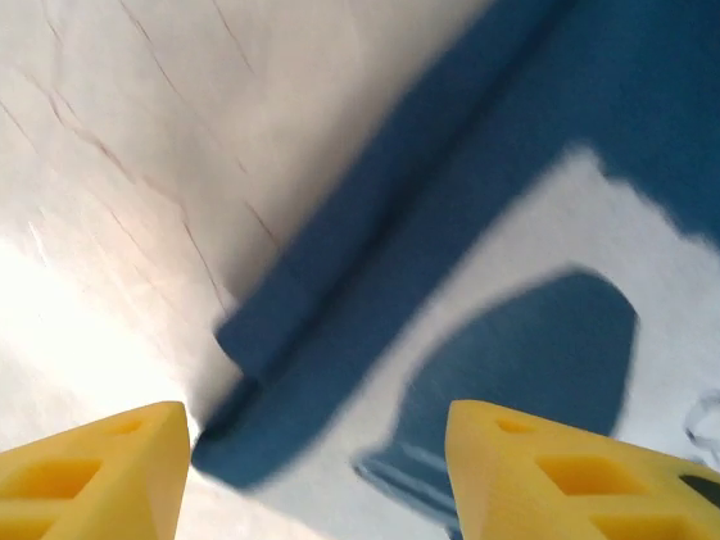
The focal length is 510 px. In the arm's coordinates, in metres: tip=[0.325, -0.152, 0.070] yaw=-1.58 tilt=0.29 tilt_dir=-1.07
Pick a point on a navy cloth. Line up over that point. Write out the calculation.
Navy cloth: pixel (601, 53)
Going straight down, the gripper lands at: (273, 320)
Error right in the picture ≈ 0.080 m
Error up in the picture ≈ 0.067 m
Picture right, in the arm's axes = (cos(yaw), sin(yaw)) = (cos(-1.58), sin(-1.58)) = (-0.009, -1.000)
Picture up, in the arm's axes = (-sin(yaw), cos(yaw)) = (1.000, -0.009)
Move = error right * picture right + error up * picture up = 0.080 * (-0.009, -1.000) + 0.067 * (1.000, -0.009) = (0.066, -0.081) m
Target = tip + move = (0.325, -0.152) + (0.066, -0.081) = (0.391, -0.233) m
Distance to move = sqrt(0.066^2 + (-0.081)^2) = 0.104 m
Lined up before moving (within 0.02 m)? 0.104 >= 0.02, so no
